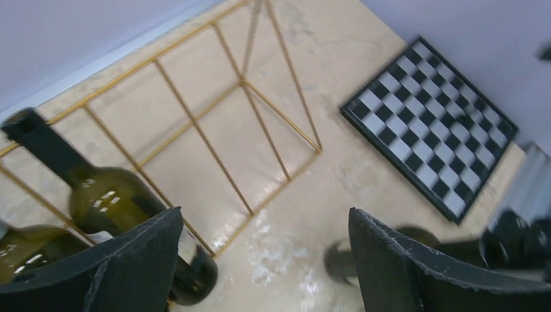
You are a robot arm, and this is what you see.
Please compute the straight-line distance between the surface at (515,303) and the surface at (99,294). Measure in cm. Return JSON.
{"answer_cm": 9.1}

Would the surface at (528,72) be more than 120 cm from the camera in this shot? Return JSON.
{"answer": false}

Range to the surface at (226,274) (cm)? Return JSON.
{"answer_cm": 45.9}

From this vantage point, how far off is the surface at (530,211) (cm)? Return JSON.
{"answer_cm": 61.9}

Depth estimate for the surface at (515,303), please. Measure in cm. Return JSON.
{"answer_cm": 4.5}

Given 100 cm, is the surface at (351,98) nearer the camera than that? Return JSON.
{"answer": true}

